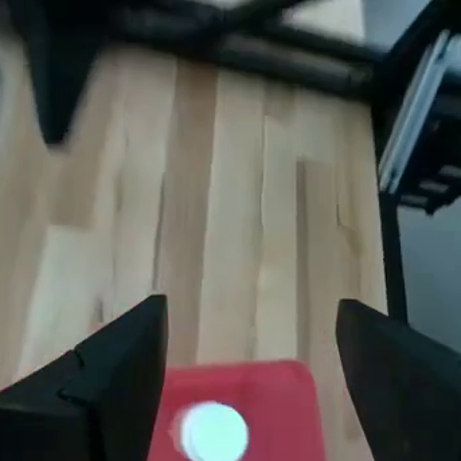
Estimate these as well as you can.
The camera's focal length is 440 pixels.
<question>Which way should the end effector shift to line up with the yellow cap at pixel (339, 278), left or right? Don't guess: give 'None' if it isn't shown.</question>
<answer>None</answer>
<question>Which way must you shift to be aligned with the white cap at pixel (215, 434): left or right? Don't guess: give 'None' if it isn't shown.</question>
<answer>To center on the white cap at pixel (215, 434), the arm must translate left.</answer>
